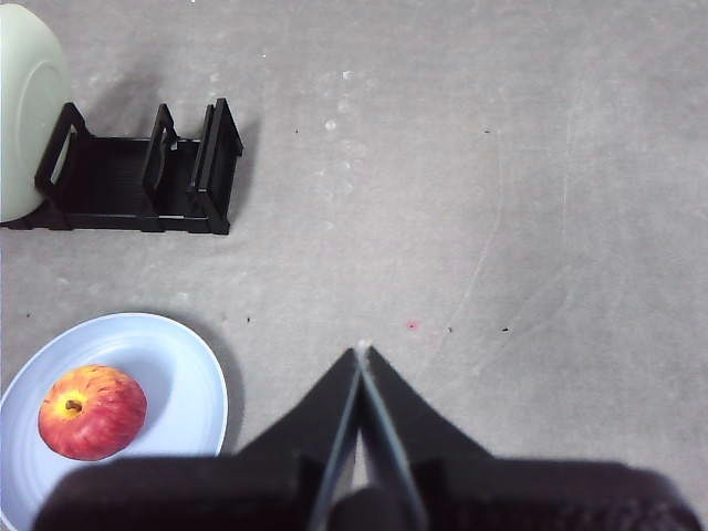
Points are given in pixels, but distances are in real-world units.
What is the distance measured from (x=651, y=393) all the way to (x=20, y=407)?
0.570 m

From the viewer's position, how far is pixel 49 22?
688 millimetres

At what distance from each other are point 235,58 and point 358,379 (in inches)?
25.30

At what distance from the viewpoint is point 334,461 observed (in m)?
0.083

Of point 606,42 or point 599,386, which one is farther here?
point 606,42

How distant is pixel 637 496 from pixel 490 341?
437 mm

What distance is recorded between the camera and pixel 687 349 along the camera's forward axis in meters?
0.471

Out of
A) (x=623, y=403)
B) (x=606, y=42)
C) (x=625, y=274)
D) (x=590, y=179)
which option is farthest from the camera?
(x=606, y=42)

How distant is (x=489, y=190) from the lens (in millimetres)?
556

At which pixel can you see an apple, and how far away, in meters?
(93, 414), 0.379 meters

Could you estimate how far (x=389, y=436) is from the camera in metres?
0.086

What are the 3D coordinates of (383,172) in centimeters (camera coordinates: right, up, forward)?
(2.3, 10.5, 57.0)

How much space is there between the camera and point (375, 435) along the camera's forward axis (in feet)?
0.328

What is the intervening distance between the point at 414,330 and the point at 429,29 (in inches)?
16.92

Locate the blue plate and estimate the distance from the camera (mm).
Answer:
(183, 382), 459 mm

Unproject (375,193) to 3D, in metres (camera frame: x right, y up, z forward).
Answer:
(0.014, 0.080, 0.557)

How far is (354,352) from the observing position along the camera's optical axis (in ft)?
0.405

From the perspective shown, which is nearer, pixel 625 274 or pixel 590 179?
pixel 625 274

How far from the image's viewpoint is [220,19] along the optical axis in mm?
689
